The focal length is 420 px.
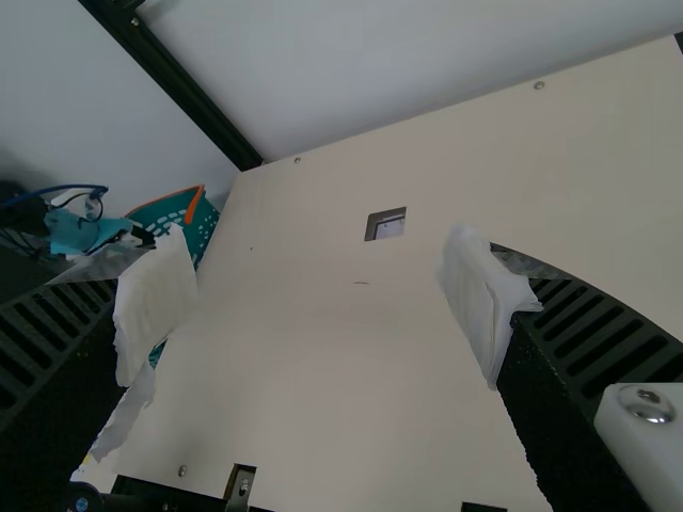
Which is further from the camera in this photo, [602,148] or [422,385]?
[602,148]

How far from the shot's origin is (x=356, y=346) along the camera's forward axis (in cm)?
51.8

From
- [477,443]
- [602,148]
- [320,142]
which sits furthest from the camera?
[320,142]

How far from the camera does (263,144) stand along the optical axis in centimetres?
89.3

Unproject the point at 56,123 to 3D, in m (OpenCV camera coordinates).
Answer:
(-0.670, -0.310, 0.969)

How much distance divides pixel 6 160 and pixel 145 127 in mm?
533

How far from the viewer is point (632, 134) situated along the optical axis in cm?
47.8

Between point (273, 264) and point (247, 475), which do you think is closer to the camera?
point (247, 475)

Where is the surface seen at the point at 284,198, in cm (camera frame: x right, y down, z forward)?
(-10.7, -10.4, 77.1)

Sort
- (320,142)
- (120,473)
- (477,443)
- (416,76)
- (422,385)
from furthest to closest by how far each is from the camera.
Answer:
(320,142), (416,76), (120,473), (422,385), (477,443)

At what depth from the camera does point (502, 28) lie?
0.60 metres

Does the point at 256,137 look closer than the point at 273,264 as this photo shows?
No

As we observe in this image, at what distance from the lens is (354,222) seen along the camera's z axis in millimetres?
640

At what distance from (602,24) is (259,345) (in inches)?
25.92

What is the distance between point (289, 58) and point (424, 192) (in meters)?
0.35

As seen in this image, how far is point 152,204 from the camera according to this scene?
0.96 metres

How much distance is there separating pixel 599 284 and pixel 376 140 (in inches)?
17.12

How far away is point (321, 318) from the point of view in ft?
1.87

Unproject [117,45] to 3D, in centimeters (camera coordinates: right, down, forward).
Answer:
(-41.2, -38.6, 76.1)

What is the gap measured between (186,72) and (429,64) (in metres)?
0.45

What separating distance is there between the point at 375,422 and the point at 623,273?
11.57 inches

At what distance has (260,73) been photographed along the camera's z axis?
0.75 metres

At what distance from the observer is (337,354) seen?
0.53 meters
